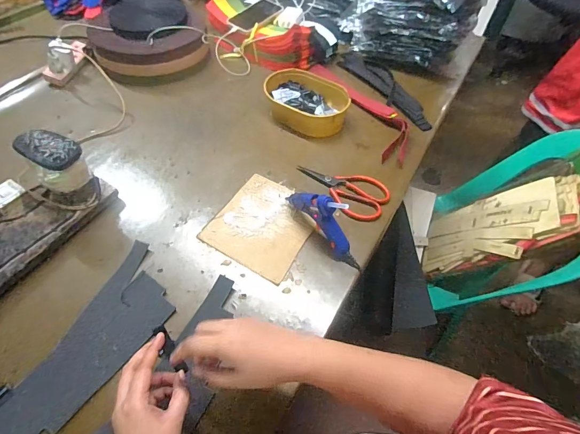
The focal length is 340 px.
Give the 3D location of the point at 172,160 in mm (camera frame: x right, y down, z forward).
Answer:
(-228, -111, 668)

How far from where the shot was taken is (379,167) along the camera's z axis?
0.678 meters

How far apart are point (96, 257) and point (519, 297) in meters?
1.356

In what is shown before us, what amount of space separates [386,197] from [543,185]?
376 millimetres

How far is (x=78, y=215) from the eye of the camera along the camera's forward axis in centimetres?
56.0

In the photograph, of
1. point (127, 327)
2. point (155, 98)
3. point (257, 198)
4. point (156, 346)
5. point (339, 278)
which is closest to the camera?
point (156, 346)

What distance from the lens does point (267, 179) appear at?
0.641 metres

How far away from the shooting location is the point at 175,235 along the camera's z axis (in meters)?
0.568

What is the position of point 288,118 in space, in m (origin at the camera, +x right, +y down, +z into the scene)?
(-0.003, -0.205, 0.709)

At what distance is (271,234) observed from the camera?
0.572 metres

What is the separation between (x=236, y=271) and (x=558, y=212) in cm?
61.8

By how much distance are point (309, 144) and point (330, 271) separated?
283mm

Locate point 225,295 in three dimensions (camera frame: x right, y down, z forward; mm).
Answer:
(-96, 116, 510)

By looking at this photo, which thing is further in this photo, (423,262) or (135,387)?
(423,262)

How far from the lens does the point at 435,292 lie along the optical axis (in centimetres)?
86.4

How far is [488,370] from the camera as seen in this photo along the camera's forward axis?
3.882ft

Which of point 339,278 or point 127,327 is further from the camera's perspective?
point 339,278

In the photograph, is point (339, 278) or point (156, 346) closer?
point (156, 346)

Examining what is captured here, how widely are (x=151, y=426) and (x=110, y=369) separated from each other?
14.6 centimetres

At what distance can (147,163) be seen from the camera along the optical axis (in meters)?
0.656

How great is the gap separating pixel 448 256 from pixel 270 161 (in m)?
0.488

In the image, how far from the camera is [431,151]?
1581mm

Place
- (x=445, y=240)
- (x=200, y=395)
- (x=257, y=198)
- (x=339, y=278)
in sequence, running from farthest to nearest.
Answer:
1. (x=445, y=240)
2. (x=257, y=198)
3. (x=339, y=278)
4. (x=200, y=395)
